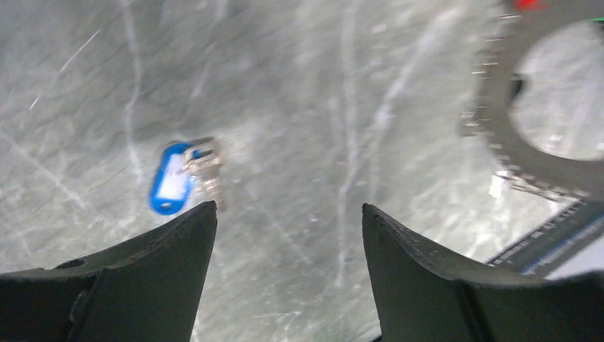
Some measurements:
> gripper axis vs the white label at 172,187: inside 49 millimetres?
No.
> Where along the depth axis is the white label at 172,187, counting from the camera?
190 millimetres.
